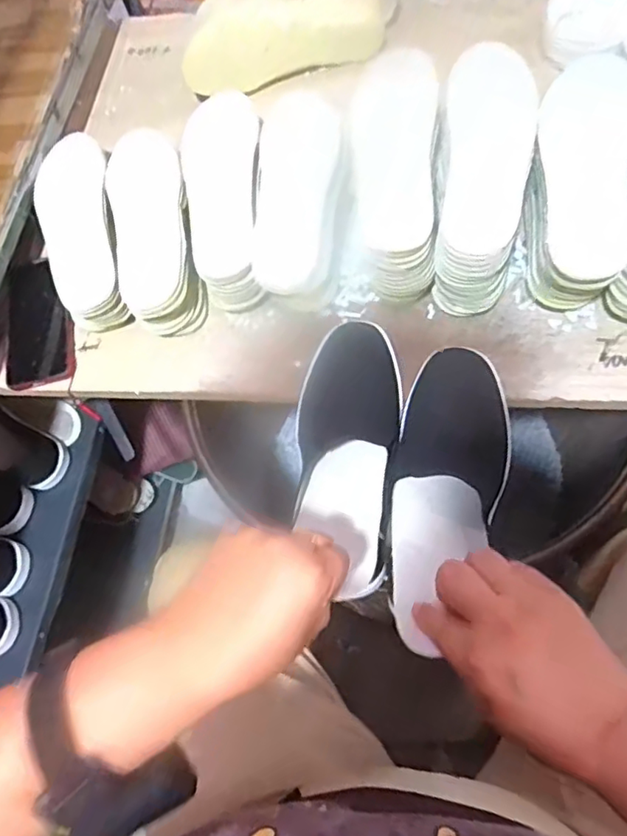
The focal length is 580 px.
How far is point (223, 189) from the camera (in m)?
0.620
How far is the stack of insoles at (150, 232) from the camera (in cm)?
64.1
